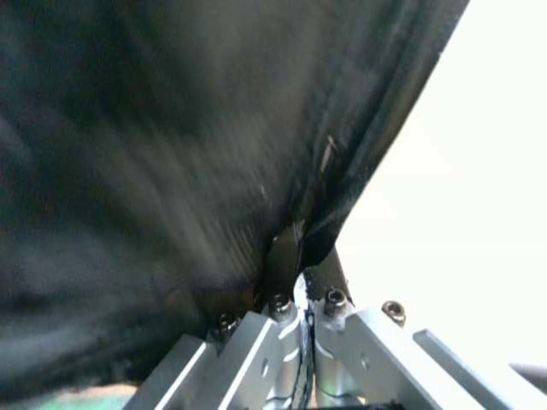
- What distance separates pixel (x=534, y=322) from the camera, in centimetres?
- 38.4 cm
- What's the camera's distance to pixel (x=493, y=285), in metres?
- 0.385 m
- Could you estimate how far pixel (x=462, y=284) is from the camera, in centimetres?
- 39.8 cm
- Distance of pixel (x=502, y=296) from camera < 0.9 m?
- yes
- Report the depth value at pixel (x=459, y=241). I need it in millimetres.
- 384 mm
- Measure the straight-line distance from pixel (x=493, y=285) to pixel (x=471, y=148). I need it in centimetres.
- 15.6 cm
